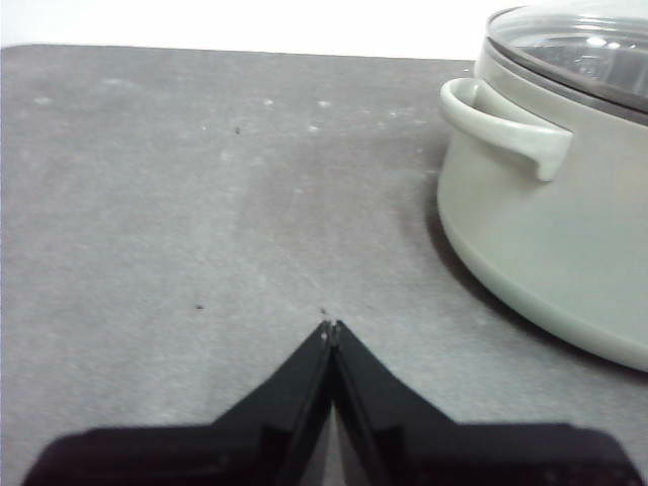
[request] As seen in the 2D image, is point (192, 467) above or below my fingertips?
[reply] below
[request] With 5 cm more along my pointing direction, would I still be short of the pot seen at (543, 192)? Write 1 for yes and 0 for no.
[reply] 1
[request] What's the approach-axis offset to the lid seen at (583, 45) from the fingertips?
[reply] about 24.7 cm
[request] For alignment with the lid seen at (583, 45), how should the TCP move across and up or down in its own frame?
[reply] right by 18.2 cm, up by 8.9 cm
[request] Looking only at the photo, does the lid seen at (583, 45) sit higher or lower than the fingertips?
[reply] higher
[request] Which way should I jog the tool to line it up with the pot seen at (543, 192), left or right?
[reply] right
